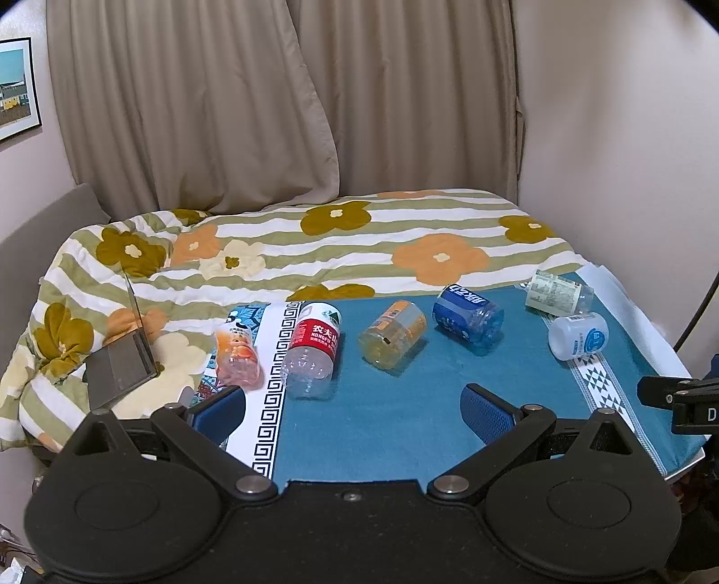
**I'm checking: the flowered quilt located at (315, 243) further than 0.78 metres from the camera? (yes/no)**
Yes

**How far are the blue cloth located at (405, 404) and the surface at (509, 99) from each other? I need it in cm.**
144.4 centimetres

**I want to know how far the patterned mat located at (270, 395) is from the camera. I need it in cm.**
40.9 centimetres

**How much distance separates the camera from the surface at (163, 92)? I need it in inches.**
42.0 inches

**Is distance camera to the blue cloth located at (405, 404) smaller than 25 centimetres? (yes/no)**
No

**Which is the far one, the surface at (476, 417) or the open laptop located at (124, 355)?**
The open laptop located at (124, 355)

